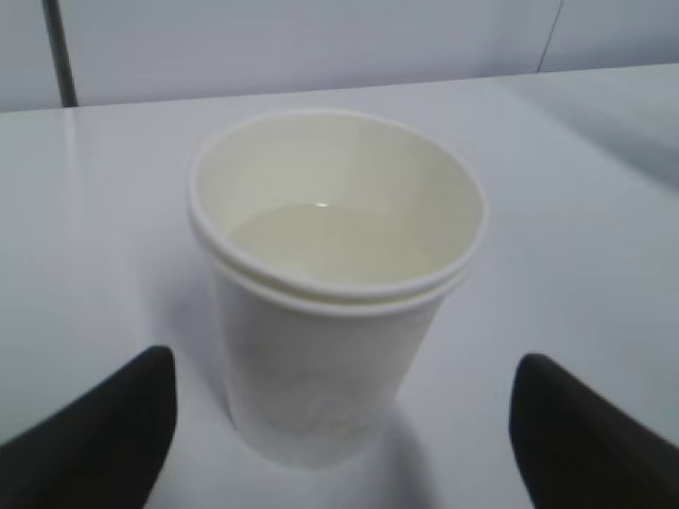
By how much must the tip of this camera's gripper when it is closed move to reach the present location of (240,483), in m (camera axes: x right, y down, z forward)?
(-0.030, 0.036, 0.024)

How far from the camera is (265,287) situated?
9.4 cm

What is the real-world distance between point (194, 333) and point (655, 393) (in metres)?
0.165

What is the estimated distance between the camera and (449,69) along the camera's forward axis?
43.8cm

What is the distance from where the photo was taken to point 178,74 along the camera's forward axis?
1.101 feet

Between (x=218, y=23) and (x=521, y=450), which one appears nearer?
(x=521, y=450)

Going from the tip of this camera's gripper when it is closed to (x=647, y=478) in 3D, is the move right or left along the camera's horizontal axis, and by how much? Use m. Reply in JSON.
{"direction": "right", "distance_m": 0.041}

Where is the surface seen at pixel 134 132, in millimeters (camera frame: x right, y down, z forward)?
(-116, -59, 296)

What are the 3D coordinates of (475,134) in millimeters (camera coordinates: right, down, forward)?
(91, -69, 351)

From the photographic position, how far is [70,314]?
0.605 ft

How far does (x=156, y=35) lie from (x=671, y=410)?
1.039 feet

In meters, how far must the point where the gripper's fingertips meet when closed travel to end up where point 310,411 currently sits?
0.013

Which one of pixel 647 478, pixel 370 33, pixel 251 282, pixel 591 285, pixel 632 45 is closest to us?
pixel 647 478

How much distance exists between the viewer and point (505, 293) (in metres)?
0.223

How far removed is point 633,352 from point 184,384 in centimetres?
16.8

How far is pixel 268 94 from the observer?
1.189ft

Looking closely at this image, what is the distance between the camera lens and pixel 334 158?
147 millimetres

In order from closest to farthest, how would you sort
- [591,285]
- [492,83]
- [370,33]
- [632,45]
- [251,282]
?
[251,282] → [591,285] → [370,33] → [492,83] → [632,45]

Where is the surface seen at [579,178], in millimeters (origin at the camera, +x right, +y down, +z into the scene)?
(145, -35, 317)

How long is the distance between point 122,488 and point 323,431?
5.1 centimetres

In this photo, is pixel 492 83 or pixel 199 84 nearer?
pixel 199 84

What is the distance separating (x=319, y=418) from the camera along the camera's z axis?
0.409 ft

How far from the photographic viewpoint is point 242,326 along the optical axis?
0.354ft

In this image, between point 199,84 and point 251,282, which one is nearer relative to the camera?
point 251,282

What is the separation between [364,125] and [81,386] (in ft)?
0.384

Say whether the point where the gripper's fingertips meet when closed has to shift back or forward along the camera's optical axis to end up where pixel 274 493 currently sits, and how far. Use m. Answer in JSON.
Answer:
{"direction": "forward", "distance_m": 0.023}

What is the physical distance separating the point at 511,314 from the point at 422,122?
0.181m
